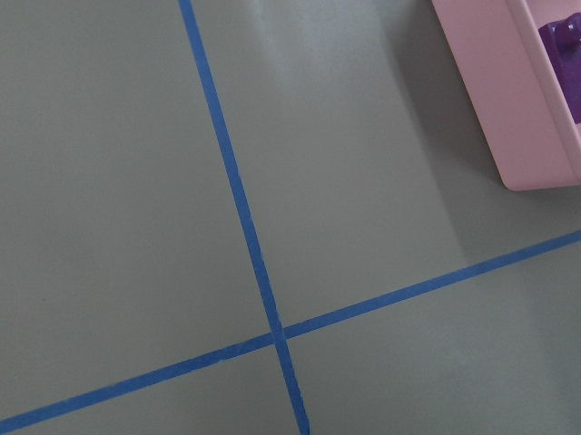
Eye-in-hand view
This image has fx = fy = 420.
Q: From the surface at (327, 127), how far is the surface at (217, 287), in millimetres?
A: Roughly 169mm in a straight line.
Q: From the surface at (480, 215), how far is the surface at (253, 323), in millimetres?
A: Roughly 232mm in a straight line.
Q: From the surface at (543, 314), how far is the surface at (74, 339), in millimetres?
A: Roughly 413mm in a straight line.
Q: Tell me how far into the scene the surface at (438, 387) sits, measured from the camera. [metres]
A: Approximately 0.375m.
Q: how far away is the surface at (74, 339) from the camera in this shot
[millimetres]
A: Roughly 324mm from the viewpoint.
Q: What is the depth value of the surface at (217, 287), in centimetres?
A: The surface at (217, 287) sits about 34.7cm away.
